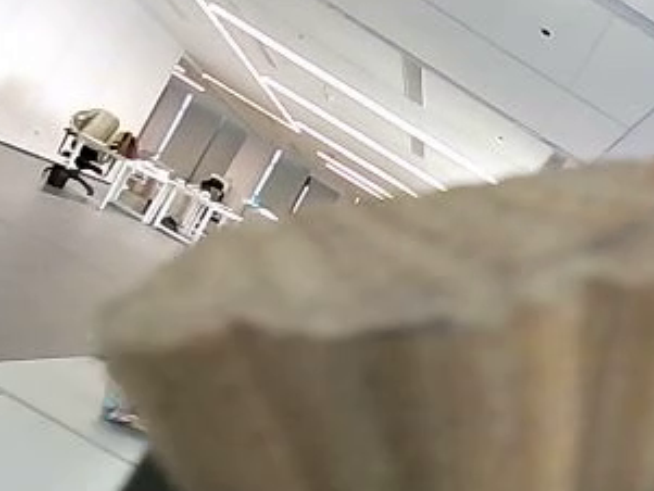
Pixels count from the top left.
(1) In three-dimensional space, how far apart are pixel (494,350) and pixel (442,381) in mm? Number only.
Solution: 5
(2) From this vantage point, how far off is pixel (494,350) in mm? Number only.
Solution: 49
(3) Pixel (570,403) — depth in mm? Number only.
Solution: 50
